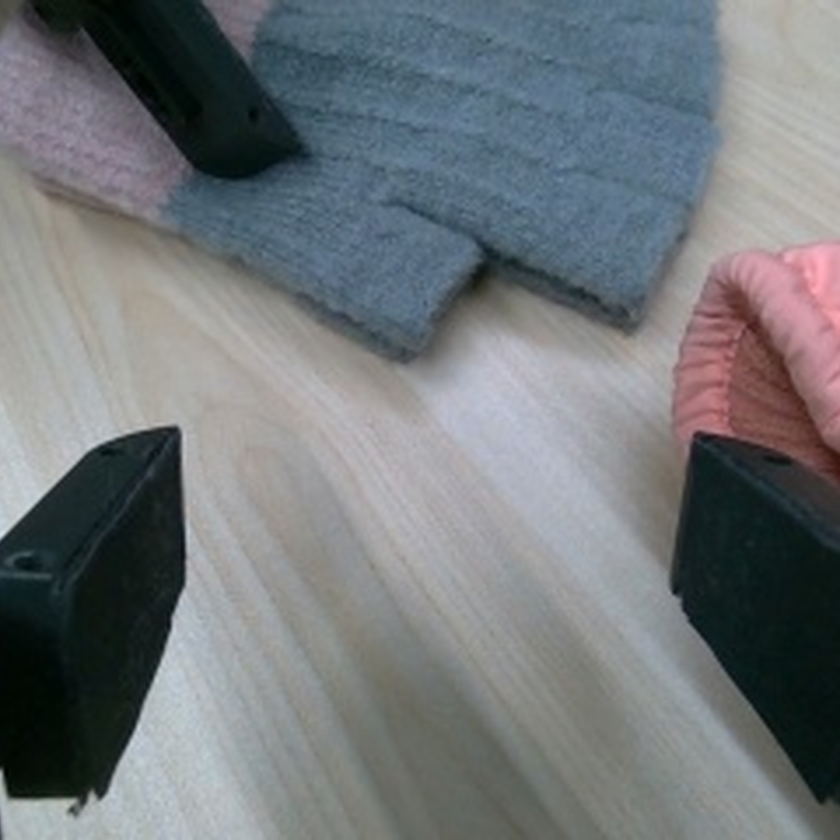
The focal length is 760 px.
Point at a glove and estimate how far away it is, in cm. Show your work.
Pixel: (502, 117)
Endpoints: (40, 178), (705, 178)
Size in pixels = 705 - 40 = 665 px
Real size ≈ 15.6 cm
Depth = focal length × real size / size in pixels = 760 × 15.6 / 665 = 17.8 cm
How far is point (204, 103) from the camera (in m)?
0.15
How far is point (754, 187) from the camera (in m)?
0.17
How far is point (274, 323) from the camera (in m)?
0.17
